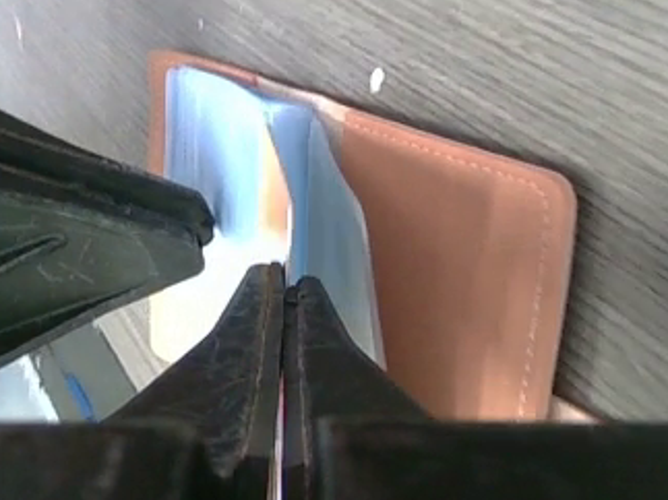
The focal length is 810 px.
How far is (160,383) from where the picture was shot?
91 millimetres

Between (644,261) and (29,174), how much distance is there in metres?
0.15

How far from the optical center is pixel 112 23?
0.28 meters

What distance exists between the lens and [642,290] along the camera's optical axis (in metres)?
0.13

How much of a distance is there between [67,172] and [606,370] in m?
0.15

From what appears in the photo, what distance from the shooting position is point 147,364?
0.32m

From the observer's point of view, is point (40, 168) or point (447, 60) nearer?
point (447, 60)

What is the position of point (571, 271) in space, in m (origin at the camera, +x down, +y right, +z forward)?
(0.003, 0.040, 0.137)

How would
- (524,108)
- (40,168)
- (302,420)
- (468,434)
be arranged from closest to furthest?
(468,434) < (302,420) < (524,108) < (40,168)

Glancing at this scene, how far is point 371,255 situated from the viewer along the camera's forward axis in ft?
0.57

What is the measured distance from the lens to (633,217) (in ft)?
0.41

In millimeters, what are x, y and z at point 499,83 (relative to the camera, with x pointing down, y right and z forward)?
(-29, 29, 141)

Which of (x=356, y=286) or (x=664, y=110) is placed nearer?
(x=664, y=110)

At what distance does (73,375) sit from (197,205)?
0.22 meters

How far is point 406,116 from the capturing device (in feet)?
0.54

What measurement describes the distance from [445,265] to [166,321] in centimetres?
15.6

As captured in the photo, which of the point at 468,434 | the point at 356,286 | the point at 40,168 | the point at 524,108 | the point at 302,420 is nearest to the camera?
the point at 468,434

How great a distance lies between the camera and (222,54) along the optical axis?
21.9 cm

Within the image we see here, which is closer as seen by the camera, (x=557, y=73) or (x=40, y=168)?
(x=557, y=73)

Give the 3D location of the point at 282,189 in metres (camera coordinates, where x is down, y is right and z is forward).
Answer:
(-0.014, -0.012, 0.189)

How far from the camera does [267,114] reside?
0.19m

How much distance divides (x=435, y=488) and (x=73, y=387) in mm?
407
